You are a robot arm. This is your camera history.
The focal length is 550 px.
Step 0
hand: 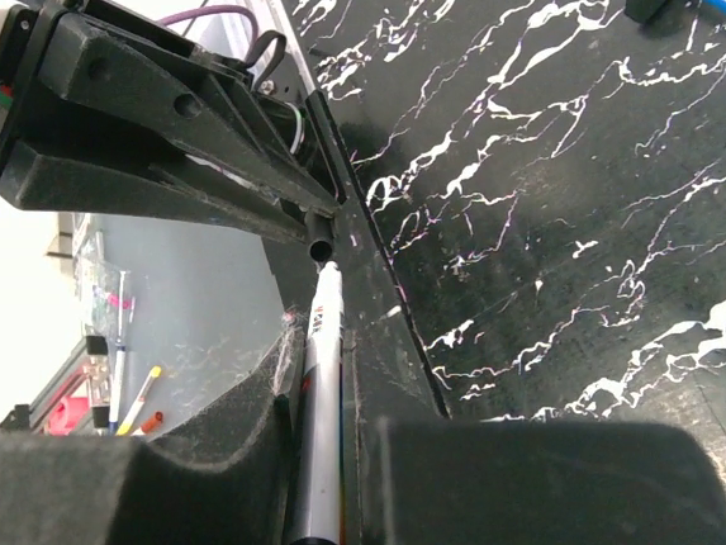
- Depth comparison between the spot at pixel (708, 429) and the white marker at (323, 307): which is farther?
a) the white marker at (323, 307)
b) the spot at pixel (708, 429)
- b
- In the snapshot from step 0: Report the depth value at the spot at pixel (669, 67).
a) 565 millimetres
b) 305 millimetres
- b
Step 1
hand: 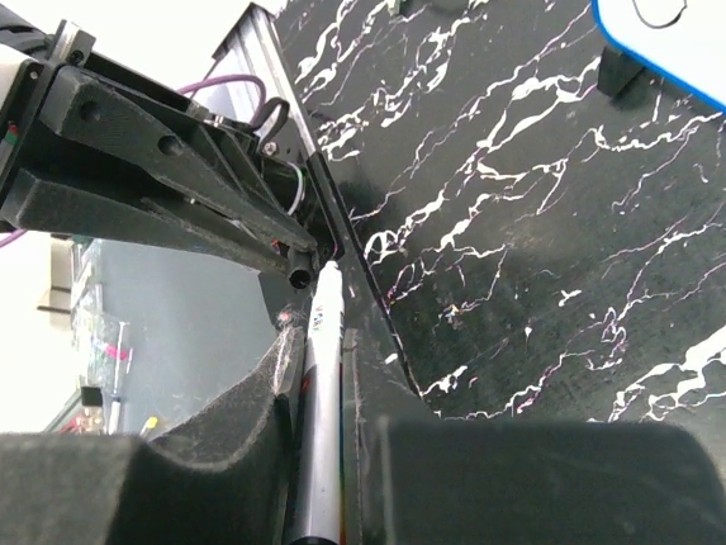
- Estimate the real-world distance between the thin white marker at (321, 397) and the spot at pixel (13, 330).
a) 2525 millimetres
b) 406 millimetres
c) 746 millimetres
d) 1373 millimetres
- a
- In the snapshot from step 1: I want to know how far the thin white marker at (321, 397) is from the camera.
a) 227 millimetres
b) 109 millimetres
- b
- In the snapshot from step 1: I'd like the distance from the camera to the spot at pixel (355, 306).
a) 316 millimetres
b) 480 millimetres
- b
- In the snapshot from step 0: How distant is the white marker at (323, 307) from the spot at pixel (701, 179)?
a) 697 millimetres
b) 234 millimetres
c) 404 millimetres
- b
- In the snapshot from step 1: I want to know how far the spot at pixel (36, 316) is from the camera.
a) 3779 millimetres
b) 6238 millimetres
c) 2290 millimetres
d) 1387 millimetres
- c
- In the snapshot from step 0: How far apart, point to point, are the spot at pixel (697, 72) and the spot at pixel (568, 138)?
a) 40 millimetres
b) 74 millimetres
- b
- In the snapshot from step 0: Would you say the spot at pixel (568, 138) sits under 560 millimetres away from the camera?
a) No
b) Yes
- b
